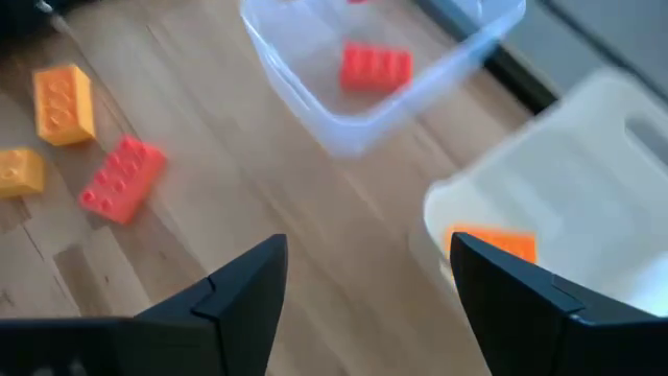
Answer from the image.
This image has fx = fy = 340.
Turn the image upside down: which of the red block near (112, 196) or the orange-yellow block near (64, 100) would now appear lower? the orange-yellow block
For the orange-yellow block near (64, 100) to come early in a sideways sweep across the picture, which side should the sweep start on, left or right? left
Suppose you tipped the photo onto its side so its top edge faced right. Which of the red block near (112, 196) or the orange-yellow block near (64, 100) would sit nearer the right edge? the orange-yellow block
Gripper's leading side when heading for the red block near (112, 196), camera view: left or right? left
